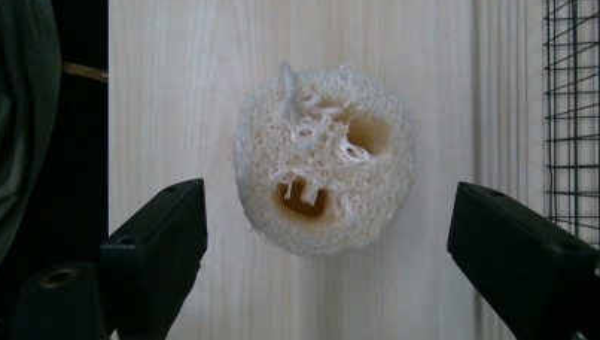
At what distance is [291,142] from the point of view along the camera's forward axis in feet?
0.325

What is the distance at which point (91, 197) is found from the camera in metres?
0.277

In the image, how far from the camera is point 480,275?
84 mm

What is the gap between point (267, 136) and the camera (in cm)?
9.9

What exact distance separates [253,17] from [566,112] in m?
0.180

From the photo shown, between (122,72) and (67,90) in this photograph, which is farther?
(67,90)

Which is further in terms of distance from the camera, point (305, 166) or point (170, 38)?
point (170, 38)

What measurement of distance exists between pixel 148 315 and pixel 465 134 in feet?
0.568

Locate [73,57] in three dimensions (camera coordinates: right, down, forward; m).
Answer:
(-0.206, -0.102, 0.290)

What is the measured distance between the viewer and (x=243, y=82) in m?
0.184

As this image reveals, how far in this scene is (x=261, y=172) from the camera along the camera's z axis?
0.100 meters

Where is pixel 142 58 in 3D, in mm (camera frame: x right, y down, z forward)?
(-92, -65, 188)

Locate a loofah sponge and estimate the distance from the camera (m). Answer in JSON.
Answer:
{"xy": [323, 158], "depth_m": 0.101}

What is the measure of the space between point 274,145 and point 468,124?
0.422 ft

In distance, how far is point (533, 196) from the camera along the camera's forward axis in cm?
17.6

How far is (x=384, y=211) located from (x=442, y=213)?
90 mm

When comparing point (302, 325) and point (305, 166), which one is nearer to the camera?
point (305, 166)

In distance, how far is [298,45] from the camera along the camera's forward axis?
183 millimetres
